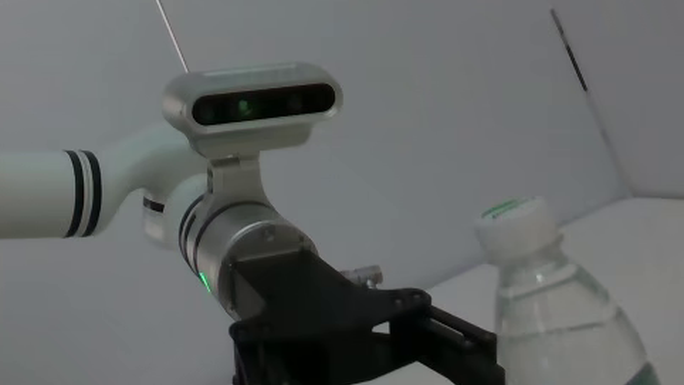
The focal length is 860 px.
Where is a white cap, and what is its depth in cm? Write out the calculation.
Pixel: (515, 229)
Edge pixels: (481, 244), (551, 213)
Size in pixels = sqrt((551 - 481)^2 + (244 - 213)^2) = 77 px
Actual size: about 3.1 cm
Distance from the camera = focal length * actual size / size in pixels = 860 * 3.1 / 77 = 34.6 cm
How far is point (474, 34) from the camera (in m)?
0.949
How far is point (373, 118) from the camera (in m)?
0.929
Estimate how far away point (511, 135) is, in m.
0.953
